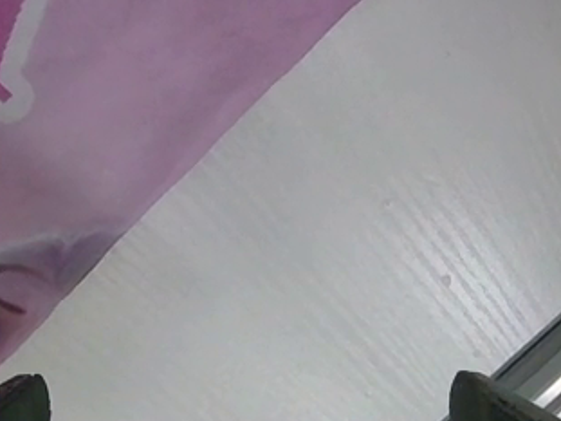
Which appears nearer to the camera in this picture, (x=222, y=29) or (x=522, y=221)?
(x=222, y=29)

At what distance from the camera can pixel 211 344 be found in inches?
9.09

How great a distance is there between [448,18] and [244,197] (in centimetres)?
8.2

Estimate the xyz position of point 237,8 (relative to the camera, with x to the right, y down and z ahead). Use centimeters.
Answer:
(-1.2, -5.3, 19.4)

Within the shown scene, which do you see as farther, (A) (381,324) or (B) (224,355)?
(A) (381,324)

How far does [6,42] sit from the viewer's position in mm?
175

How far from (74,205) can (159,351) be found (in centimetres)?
5.9

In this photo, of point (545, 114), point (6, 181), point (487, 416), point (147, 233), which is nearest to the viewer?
point (487, 416)

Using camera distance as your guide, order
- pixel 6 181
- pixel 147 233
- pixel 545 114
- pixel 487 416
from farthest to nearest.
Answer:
pixel 545 114, pixel 147 233, pixel 6 181, pixel 487 416

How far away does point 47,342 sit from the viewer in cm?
20.6

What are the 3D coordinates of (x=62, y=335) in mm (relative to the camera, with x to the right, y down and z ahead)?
(-66, 38, 207)

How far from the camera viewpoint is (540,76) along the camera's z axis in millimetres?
248

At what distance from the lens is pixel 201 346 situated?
0.229 metres

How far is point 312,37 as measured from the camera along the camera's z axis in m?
0.206

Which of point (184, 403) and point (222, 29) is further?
point (184, 403)

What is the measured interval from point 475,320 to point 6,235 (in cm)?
18.0

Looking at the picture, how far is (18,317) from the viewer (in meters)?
0.195

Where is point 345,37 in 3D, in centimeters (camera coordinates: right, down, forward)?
(1.8, -4.9, 21.3)

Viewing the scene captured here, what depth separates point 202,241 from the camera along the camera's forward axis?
0.216 meters

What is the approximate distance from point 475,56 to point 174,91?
3.94 inches

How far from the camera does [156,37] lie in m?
0.189

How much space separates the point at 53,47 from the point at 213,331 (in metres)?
0.101

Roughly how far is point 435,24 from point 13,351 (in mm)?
159
